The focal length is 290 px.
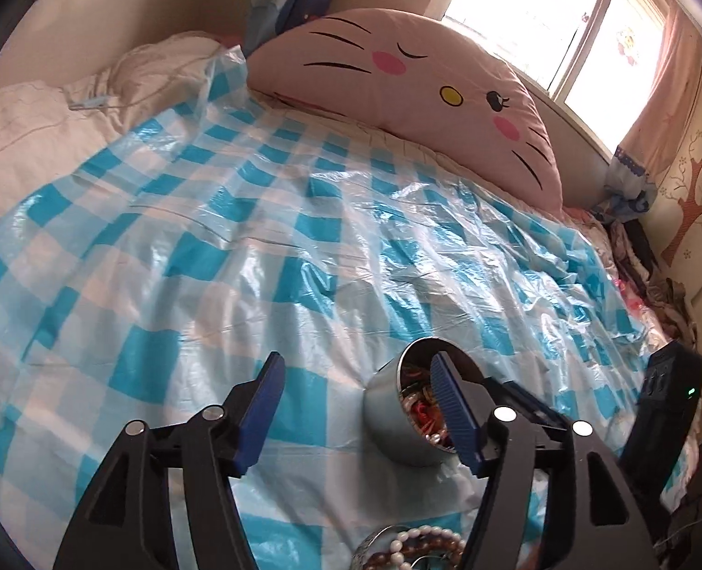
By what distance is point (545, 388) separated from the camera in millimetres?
255

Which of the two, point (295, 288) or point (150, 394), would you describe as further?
point (295, 288)

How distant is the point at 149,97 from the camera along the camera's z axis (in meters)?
0.34

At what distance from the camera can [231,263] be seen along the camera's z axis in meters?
0.24

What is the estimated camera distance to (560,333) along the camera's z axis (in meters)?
0.35

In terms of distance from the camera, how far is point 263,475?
0.14 metres

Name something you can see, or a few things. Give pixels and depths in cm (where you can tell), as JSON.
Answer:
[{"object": "blue-and-white checked plastic sheet", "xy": [219, 261], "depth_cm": 23.8}, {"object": "brown bead bracelet", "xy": [414, 553]}, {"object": "round metal tin", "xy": [386, 423], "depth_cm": 17.9}, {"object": "white quilt", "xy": [43, 122]}, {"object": "pink cat-face pillow", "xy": [405, 90], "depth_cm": 63.2}]

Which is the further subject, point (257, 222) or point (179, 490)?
point (257, 222)

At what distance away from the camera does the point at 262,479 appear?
139mm

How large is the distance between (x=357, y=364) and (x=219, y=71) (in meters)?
0.58

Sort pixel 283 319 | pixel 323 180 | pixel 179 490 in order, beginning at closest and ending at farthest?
pixel 179 490
pixel 283 319
pixel 323 180

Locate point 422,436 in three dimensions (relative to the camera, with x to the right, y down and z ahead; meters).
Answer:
(0.045, 0.095, 0.157)

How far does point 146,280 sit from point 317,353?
15.6 centimetres

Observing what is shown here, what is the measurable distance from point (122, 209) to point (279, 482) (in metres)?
0.29

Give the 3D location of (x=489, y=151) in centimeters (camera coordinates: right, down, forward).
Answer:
(39.9, -38.8, 69.1)

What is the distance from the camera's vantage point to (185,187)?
0.29 m

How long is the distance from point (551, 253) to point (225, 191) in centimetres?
68.5

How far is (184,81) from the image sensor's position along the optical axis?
384 mm
